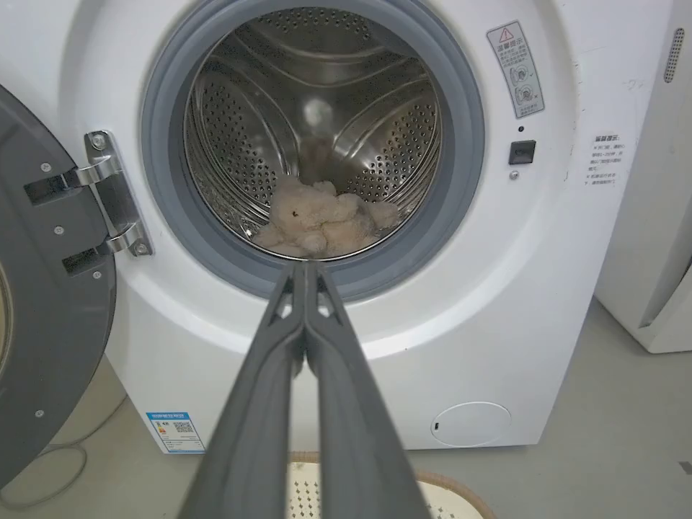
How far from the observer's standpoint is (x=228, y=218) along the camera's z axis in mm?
505

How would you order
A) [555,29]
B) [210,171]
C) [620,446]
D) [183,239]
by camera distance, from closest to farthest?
1. [555,29]
2. [183,239]
3. [210,171]
4. [620,446]

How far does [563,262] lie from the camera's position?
38.9cm

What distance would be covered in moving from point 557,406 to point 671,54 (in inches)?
24.24

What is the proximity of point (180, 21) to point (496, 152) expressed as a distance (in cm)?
31.1

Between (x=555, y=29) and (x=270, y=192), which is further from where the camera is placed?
(x=270, y=192)

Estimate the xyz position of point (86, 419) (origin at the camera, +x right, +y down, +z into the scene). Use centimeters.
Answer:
(-53.6, 33.2, 67.0)

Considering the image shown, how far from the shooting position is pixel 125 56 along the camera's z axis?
0.948 feet

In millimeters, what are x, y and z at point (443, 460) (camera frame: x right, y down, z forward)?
(153, 322, 577)

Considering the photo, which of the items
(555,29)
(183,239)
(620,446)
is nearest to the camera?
(555,29)

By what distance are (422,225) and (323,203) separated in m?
0.239

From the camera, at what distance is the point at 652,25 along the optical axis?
11.01 inches

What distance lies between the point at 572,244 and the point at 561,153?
0.321ft

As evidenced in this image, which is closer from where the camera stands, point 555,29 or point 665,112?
point 555,29

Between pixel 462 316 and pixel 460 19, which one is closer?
pixel 460 19

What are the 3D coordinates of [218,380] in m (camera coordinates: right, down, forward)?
(-0.178, 0.168, 0.473)

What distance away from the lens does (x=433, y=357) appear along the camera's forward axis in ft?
1.495

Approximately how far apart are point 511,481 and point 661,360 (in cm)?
42.5

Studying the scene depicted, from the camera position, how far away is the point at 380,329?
454 millimetres

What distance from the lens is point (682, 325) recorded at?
67.0cm

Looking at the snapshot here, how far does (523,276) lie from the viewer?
396mm

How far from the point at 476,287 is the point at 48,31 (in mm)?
487

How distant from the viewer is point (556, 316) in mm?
427
